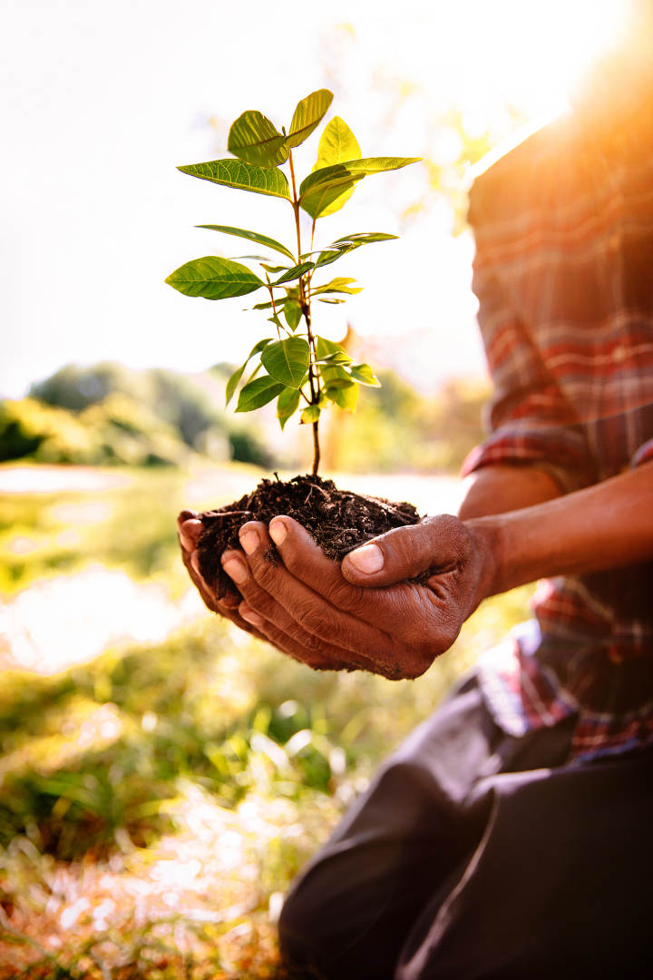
Find the true width of the young plant. Report lengths in cm. No need to be exact. Say it as you would aloud.
Answer:
thirteen centimetres
bigger one? the plant stem @ (306, 315) vs the clump of soil
Answer:
the plant stem
The young plant, length end to end? Report lengths in cm. No need to be exact. Say it as you would aloud.
Answer:
twenty-two centimetres
